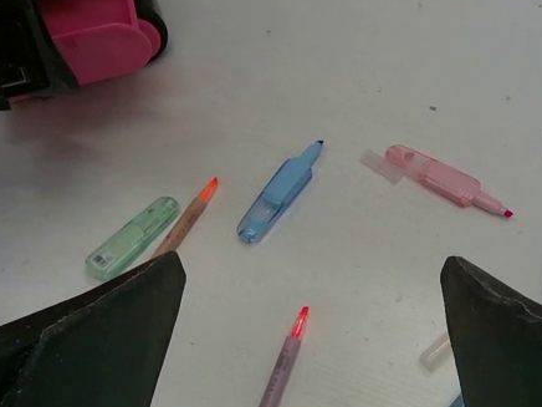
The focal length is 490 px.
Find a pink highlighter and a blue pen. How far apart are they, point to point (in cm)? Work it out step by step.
Pink highlighter: at (436, 176), depth ≈ 40.6 cm
Blue pen: at (293, 174), depth ≈ 41.0 cm
Offset across the image ≈ 11.9 cm
Depth offset = 41.0 - 40.6 = 0.4 cm
Straight-line distance = √(offset across the image² + depth offset²) = √(11.9² + 0.4²) = 11.9 cm
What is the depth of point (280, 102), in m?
0.475
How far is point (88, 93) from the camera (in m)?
0.497
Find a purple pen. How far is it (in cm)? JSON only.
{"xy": [269, 406], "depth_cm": 31.6}
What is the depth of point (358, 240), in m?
0.386
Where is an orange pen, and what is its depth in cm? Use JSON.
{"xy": [197, 207], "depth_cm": 40.4}
